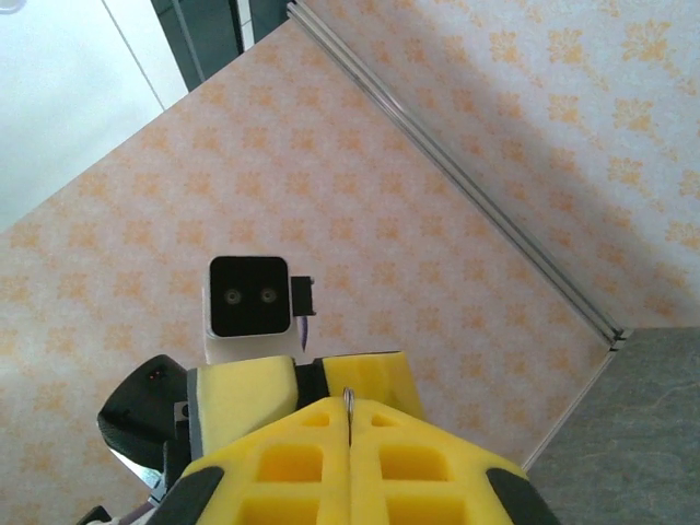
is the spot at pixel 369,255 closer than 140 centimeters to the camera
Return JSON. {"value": true}
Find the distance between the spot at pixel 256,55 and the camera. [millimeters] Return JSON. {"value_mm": 874}
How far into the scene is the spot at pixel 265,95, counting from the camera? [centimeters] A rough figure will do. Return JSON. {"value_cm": 86}
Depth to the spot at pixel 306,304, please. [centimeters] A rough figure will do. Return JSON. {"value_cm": 23}
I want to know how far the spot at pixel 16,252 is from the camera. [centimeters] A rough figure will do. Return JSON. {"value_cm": 74}
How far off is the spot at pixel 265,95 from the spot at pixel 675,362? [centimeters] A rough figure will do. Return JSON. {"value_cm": 86}
